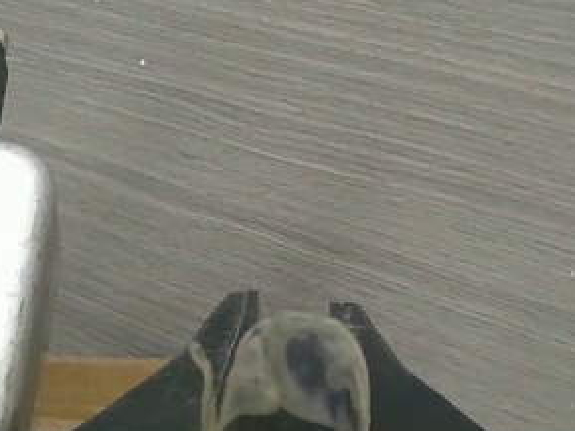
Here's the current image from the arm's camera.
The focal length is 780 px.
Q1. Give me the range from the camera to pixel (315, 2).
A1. Roughly 14.5 in from the viewpoint.

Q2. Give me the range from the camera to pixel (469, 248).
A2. Roughly 11.5 in from the viewpoint.

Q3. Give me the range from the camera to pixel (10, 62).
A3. Roughly 15.5 in from the viewpoint.

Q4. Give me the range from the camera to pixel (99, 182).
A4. Roughly 13.6 in from the viewpoint.

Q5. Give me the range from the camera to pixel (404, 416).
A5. Roughly 3.5 in from the viewpoint.

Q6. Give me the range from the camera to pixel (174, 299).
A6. Roughly 12.2 in from the viewpoint.

